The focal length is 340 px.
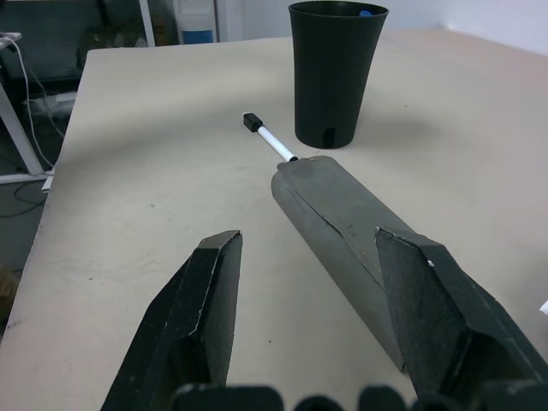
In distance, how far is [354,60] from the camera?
267 millimetres

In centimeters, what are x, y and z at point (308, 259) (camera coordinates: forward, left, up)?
(21.1, -2.4, -3.3)

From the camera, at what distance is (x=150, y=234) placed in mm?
229

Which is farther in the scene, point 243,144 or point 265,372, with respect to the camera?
point 243,144

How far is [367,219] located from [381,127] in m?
0.192

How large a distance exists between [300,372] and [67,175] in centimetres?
24.7

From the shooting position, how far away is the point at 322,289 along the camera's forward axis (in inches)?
7.59

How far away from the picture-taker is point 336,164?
0.242m

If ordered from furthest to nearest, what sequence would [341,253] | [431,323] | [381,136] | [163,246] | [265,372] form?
[381,136], [163,246], [341,253], [265,372], [431,323]

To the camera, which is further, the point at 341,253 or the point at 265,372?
the point at 341,253

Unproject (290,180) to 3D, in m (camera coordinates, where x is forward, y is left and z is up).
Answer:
(0.228, -0.014, 0.018)

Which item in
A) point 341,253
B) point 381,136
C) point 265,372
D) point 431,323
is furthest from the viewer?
point 381,136

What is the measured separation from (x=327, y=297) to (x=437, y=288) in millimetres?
125

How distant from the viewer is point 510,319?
0.062 m

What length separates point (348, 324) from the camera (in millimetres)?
176

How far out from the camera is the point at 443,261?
0.239 feet

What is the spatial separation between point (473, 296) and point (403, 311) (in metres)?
0.020

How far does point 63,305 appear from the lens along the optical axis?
0.184 meters

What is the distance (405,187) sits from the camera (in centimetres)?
26.8

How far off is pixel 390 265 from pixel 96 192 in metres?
0.244

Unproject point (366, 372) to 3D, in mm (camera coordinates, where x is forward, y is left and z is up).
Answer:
(156, -45, -77)

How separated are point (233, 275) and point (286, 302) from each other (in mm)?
105
